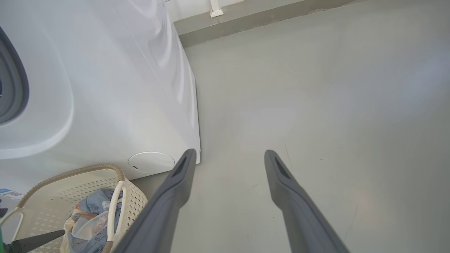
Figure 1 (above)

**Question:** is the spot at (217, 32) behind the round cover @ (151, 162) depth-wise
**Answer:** Yes.

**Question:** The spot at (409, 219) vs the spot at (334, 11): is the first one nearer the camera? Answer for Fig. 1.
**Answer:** Yes.

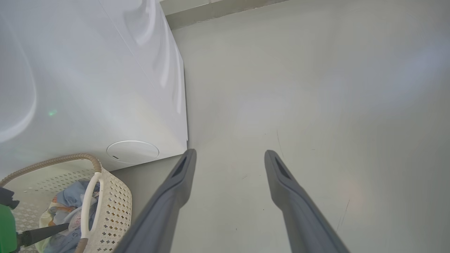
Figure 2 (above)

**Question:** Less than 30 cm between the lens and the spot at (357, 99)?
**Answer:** No.

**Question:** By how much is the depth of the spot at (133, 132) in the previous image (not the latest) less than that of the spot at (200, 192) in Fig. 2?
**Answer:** 6.0 cm.

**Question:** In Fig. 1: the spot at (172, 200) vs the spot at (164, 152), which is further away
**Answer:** The spot at (164, 152).

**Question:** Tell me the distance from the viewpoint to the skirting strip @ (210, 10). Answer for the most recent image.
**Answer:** ~84.0 cm.

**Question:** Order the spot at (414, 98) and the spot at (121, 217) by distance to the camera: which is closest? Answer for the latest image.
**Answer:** The spot at (121, 217).

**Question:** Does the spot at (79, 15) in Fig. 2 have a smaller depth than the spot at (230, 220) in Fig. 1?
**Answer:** Yes.

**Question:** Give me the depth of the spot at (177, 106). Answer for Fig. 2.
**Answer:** ~44.0 cm.

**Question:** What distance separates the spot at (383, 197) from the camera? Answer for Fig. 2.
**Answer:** ~31.7 cm.

